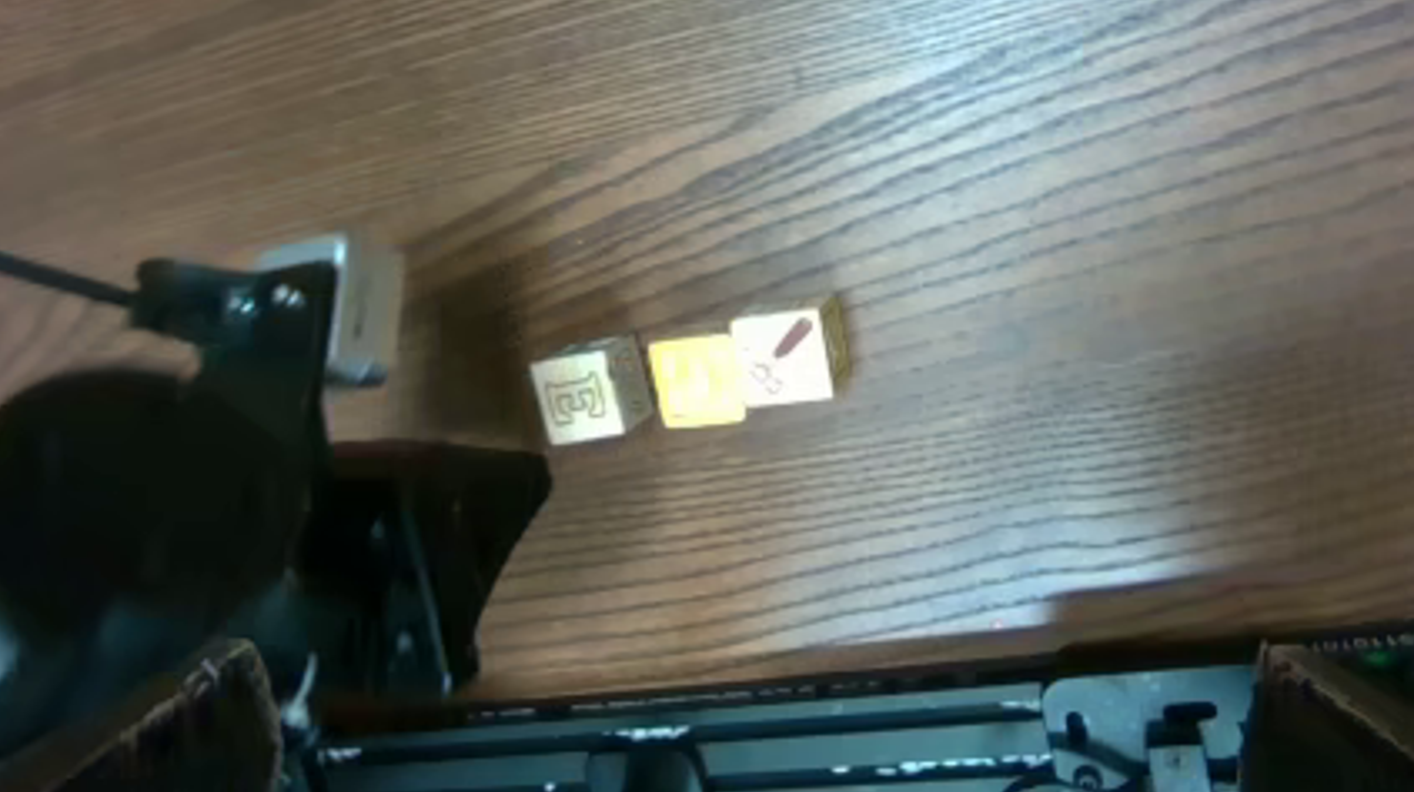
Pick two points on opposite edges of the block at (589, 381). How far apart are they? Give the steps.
Actual size ≈ 3.3 cm
Edges: (580, 344), (603, 435)
Size in the image = √((603 - 580)² + (435 - 344)²) = 94 px
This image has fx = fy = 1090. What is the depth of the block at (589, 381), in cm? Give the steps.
Distance = focal length × actual size / size in the image = 1090 × 3.3 / 94 = 38.3 cm
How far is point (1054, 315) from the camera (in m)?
0.35
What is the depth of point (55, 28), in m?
0.45
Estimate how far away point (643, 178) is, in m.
0.39
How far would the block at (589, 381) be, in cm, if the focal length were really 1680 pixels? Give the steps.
Distance = focal length × actual size / size in the image = 1680 × 3.3 / 94 = 59.0 cm
